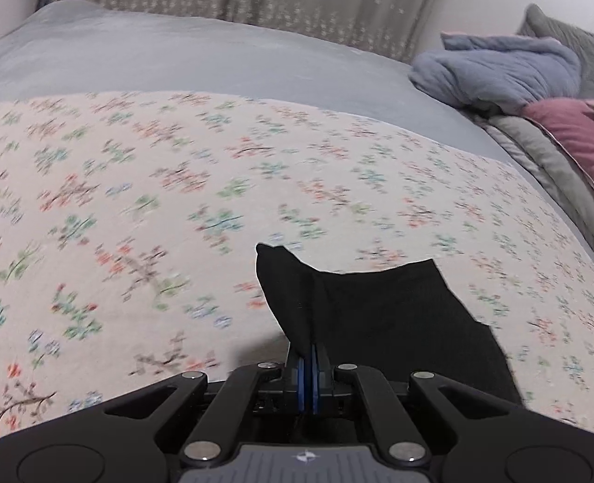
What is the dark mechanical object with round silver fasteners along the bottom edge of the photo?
It is a gripper.
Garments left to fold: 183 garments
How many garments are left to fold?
There are 183 garments left to fold.
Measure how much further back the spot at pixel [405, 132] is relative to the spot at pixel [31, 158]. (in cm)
30.9 cm
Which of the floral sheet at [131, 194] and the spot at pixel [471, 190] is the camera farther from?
the spot at pixel [471, 190]
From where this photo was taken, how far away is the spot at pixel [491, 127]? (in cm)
83.5 cm
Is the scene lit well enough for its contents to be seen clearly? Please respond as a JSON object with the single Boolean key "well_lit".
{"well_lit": true}
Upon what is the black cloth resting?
The black cloth is resting on a light-coloured sheet with a floral pattern.
